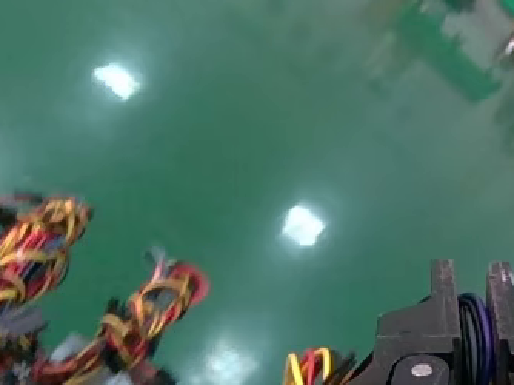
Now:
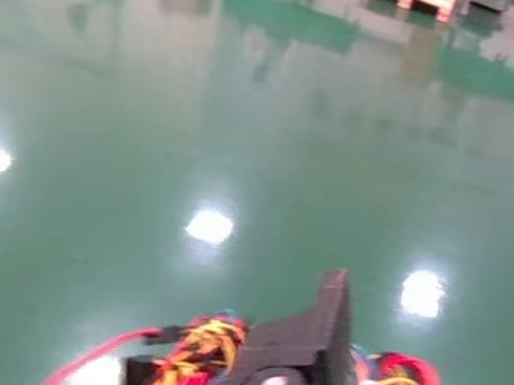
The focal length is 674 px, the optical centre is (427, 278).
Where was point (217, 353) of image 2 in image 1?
[62, 223]
